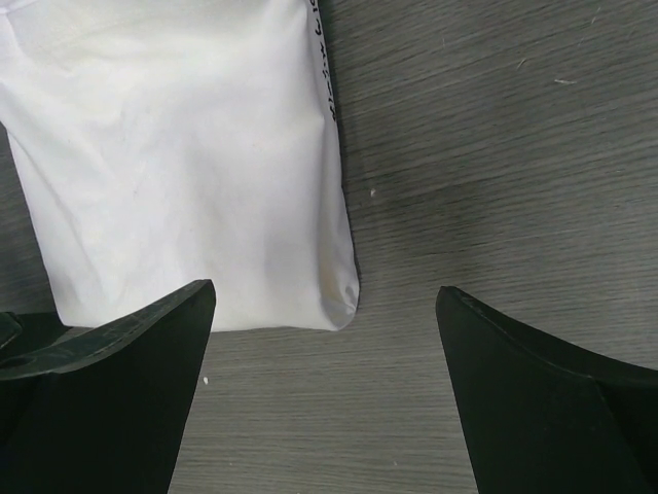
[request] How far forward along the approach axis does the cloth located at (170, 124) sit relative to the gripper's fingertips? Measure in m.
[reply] 0.097 m from the fingertips.
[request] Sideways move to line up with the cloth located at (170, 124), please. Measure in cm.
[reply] Maybe 8.0 cm to the left.
